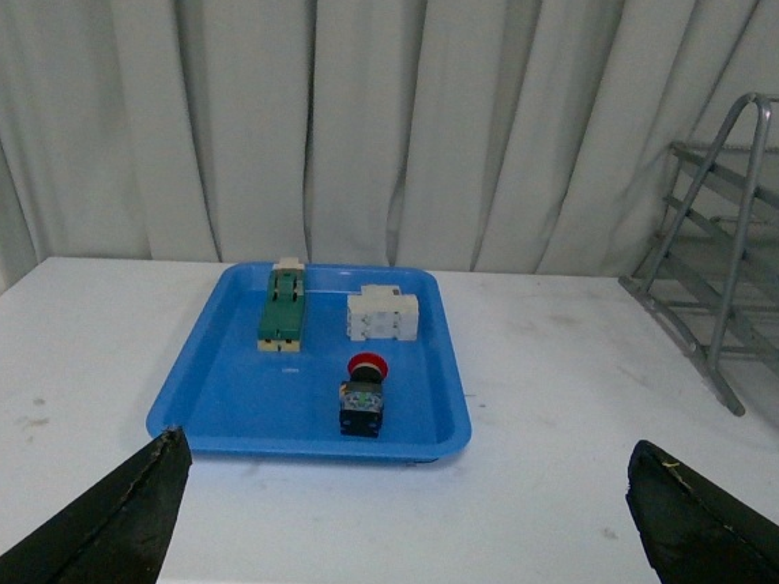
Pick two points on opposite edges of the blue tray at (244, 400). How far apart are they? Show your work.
True size: about 25.9 cm
Opposite edges: (178, 355), (455, 366)
Apparent size = sqrt((455 - 178)^2 + (366 - 355)^2) = 277 px
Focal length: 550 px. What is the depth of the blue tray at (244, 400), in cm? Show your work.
Distance = focal length * true size / apparent size = 550 * 25.9 / 277 = 51.4 cm
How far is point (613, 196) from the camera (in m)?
0.657
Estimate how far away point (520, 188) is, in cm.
66.1
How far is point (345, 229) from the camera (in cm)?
69.3
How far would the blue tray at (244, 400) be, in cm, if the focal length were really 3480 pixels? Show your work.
Distance = focal length * true size / apparent size = 3480 * 25.9 / 277 = 325.4 cm
